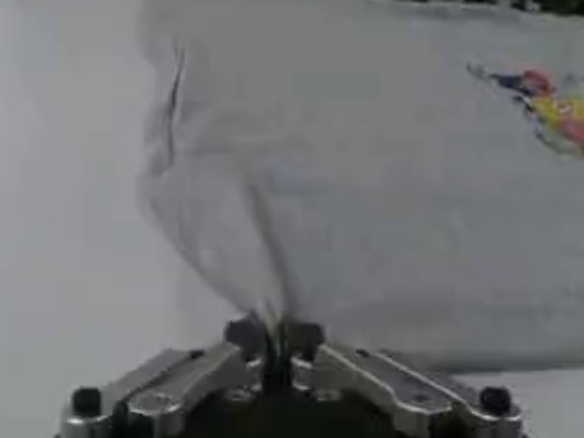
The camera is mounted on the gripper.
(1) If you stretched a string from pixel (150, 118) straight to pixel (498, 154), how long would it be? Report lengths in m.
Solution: 0.209 m
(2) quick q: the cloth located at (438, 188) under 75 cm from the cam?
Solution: Yes
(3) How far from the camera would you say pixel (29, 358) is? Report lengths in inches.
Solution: 7.9 in
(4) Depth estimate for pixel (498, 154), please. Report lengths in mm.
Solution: 384 mm
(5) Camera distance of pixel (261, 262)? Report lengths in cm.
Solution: 25.7 cm
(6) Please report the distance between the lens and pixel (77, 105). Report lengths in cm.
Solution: 34.0 cm
